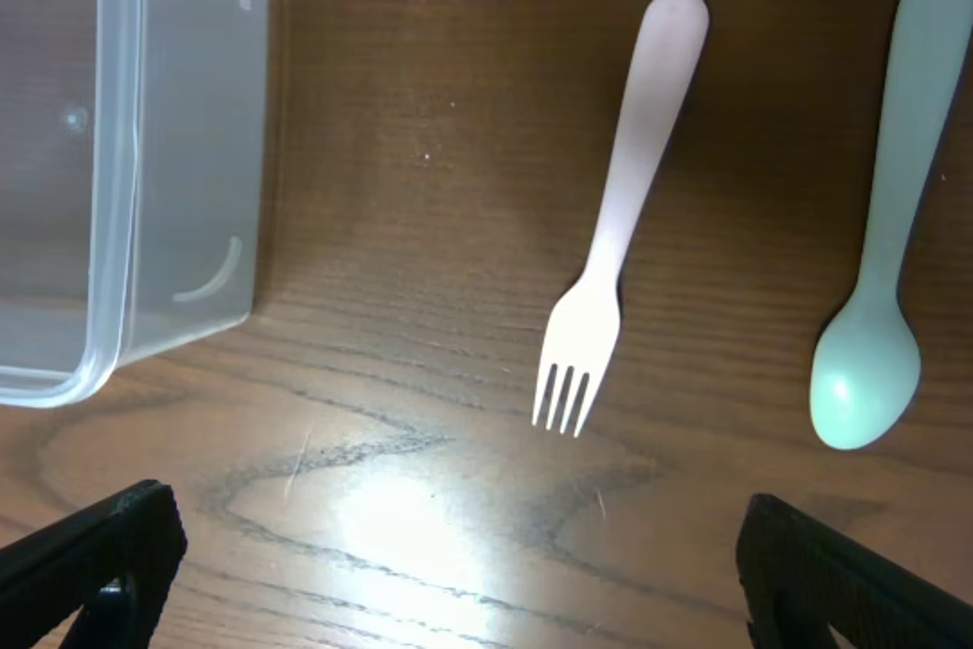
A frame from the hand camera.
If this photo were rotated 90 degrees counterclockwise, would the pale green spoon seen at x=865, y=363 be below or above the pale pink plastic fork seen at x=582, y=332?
above
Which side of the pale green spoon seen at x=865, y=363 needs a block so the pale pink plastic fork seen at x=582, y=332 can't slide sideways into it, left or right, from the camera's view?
left
